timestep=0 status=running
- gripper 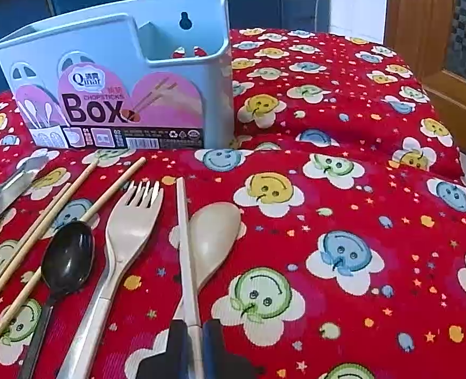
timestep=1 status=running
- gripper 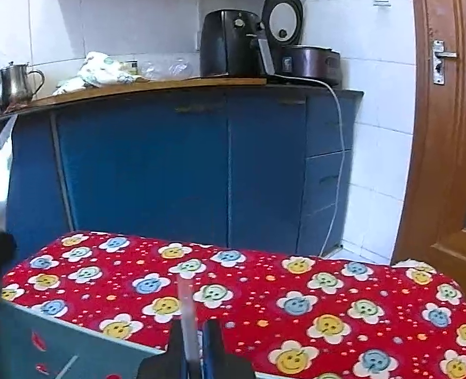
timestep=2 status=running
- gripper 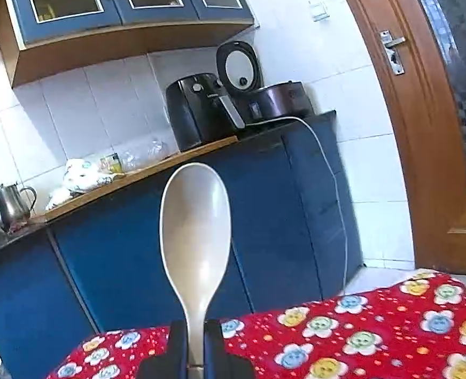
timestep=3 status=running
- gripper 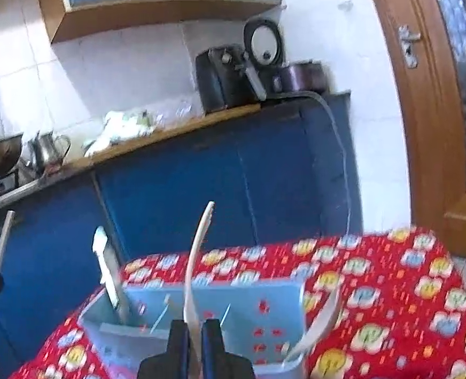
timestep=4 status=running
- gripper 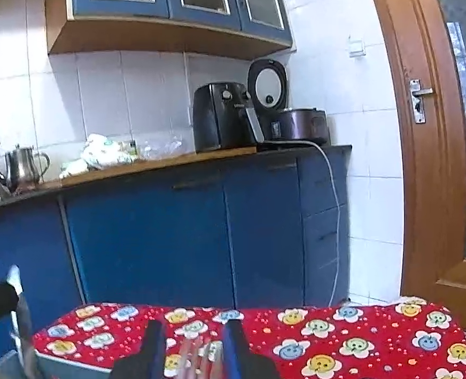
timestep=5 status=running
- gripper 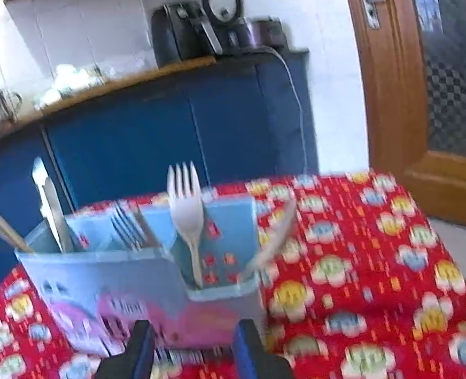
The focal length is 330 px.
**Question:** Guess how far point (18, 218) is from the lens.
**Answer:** 26.0 in.

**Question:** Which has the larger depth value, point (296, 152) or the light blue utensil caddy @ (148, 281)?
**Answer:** Point (296, 152).

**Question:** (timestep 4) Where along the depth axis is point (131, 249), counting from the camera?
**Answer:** 30.2 in.

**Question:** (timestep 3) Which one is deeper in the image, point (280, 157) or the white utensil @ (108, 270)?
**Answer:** Point (280, 157).

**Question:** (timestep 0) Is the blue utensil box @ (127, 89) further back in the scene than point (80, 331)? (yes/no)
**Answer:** Yes.

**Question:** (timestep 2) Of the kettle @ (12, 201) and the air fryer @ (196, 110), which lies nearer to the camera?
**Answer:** The kettle.

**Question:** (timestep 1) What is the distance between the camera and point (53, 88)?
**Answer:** 38.9 in.

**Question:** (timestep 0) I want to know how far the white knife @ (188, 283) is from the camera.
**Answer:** 5.4 in.

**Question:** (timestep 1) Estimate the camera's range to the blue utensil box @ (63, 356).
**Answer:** 5.6 in.

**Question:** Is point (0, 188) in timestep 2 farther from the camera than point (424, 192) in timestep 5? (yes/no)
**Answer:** No.

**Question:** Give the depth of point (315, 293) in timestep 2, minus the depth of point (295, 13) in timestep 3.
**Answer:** -9.7 in.

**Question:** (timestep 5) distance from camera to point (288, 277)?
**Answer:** 11.9 in.

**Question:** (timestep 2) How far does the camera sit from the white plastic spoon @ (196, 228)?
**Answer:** 5.8 in.

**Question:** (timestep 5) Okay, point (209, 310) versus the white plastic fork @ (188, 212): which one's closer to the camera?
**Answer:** Point (209, 310).

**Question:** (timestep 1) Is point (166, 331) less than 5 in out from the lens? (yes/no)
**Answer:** No.

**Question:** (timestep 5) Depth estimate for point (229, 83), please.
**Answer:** 45.1 in.

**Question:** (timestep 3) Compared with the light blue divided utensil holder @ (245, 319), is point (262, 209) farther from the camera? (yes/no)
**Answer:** Yes.

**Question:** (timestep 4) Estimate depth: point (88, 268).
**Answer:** 27.2 in.

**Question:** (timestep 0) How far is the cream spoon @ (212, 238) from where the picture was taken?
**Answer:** 6.4 in.

